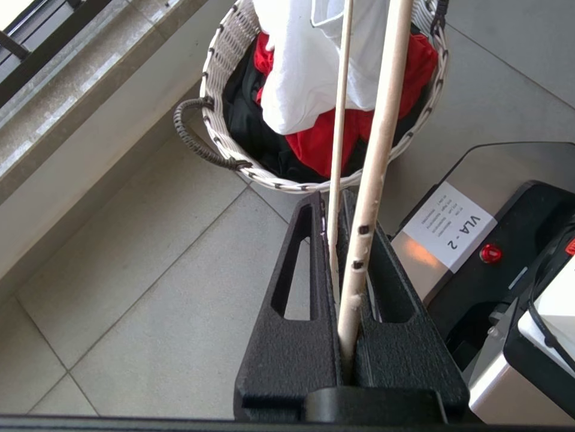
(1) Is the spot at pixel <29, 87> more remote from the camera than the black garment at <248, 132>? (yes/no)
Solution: yes
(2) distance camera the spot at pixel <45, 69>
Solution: In this image, the depth of the spot at pixel <45, 69> is roughly 0.746 m.
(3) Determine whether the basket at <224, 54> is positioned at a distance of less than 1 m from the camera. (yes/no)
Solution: yes
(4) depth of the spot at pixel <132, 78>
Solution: The camera is separated from the spot at pixel <132, 78> by 0.780 m.
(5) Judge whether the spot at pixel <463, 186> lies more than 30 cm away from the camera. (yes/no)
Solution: yes
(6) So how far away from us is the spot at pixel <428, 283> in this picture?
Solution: From the lens, the spot at pixel <428, 283> is about 0.566 m away.
